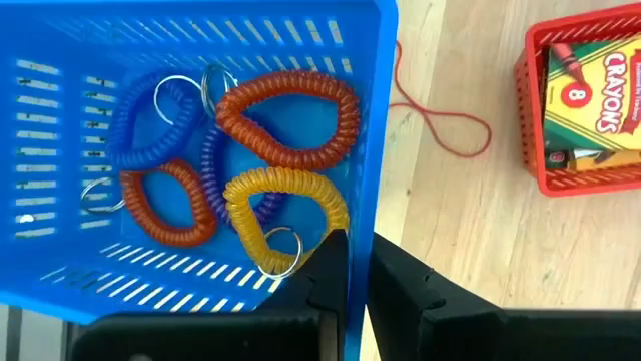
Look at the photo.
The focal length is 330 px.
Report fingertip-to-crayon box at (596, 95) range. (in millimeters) The gap between the jaw tips and the crayon box at (596, 95) is about 209 mm.
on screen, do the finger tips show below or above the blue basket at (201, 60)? In the frame, the finger tips are below the blue basket at (201, 60).
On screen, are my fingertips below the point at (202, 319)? No.
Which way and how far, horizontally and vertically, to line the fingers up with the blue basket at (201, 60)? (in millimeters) The horizontal and vertical correction to target the blue basket at (201, 60) is 86 mm to the left and 59 mm up.
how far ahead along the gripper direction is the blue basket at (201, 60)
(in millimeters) In the gripper's forward direction, the gap from the tips to the blue basket at (201, 60) measures 118 mm.
